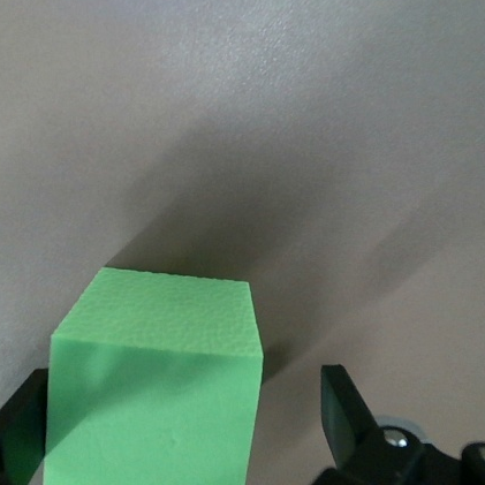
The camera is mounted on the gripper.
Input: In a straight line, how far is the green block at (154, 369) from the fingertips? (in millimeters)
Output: About 40 mm straight-line.
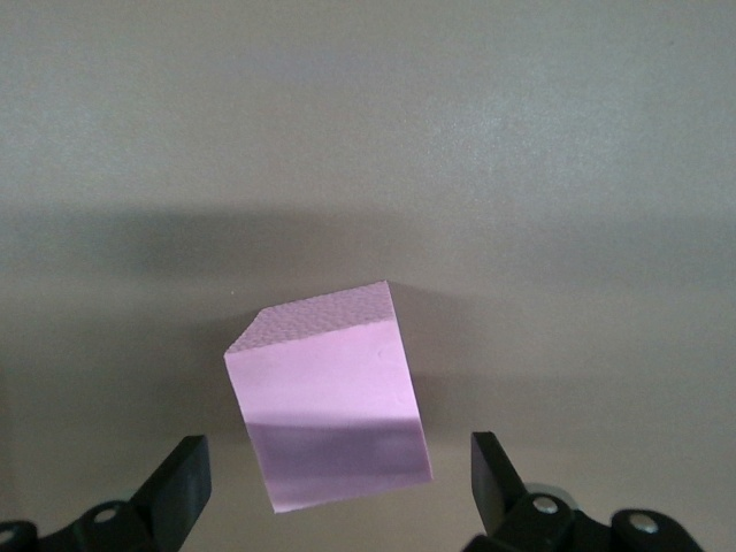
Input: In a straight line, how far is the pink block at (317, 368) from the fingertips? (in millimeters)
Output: About 36 mm straight-line.
